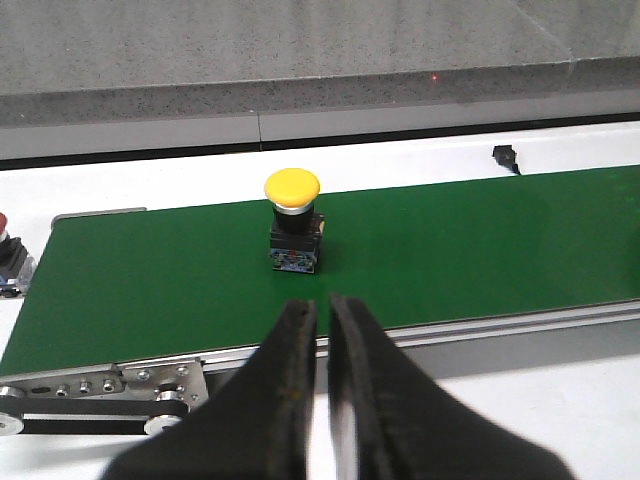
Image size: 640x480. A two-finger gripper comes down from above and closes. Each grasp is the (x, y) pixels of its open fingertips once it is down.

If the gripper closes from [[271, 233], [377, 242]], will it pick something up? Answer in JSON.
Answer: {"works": false, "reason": "slips"}

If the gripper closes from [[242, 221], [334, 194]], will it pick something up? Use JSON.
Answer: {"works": true}

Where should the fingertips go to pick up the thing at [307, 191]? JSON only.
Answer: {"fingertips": [[253, 214], [336, 216]]}

